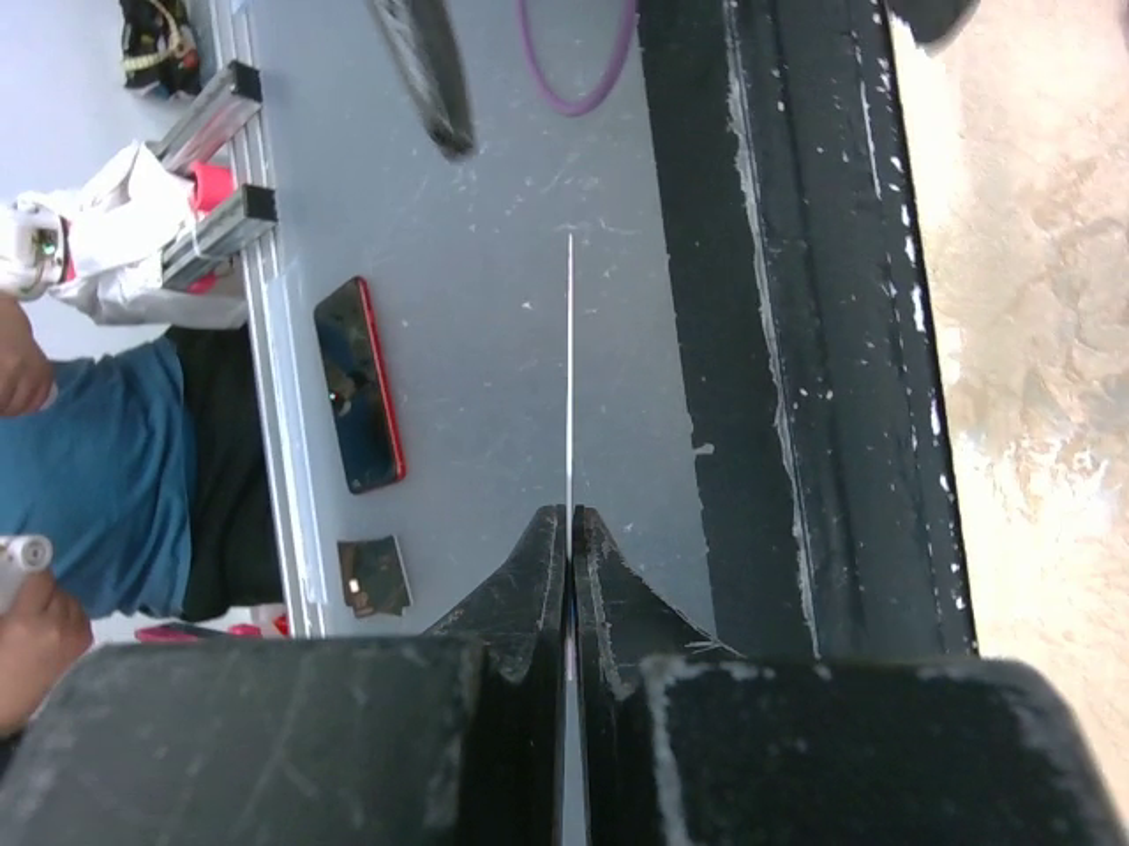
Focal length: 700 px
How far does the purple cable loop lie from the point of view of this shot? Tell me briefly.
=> It's 13.8 inches away.
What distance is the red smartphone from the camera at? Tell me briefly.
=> About 20.8 inches.
